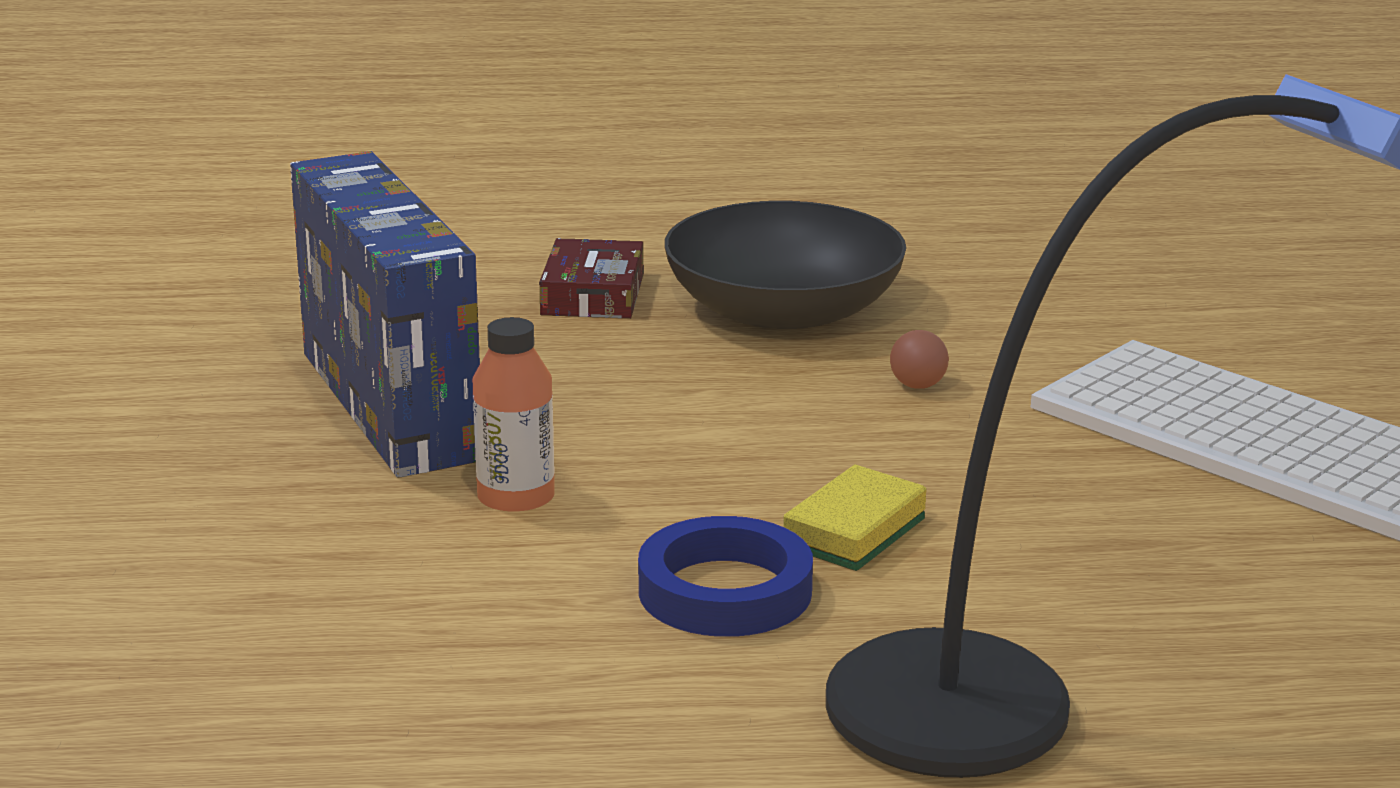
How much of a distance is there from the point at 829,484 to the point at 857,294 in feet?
0.899

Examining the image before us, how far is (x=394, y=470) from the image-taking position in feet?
5.138

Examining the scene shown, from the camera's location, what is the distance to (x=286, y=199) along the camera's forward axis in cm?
204.2

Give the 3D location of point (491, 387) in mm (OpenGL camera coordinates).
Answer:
(-134, 4, -1489)

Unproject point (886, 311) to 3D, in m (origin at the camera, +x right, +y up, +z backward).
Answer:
(0.147, 0.065, -1.825)

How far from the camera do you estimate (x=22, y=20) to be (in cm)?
253.7

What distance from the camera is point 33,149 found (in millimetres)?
2158

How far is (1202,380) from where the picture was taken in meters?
1.672

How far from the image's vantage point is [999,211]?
2025 mm

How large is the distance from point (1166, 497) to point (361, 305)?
21.84 inches

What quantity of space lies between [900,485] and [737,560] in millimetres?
123

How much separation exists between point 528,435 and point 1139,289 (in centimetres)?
60.2

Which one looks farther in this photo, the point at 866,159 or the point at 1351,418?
the point at 866,159

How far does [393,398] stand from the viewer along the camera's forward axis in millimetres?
1538

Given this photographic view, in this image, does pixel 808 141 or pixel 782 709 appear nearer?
pixel 782 709

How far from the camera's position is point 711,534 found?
1455 mm

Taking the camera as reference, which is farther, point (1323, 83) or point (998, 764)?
point (1323, 83)
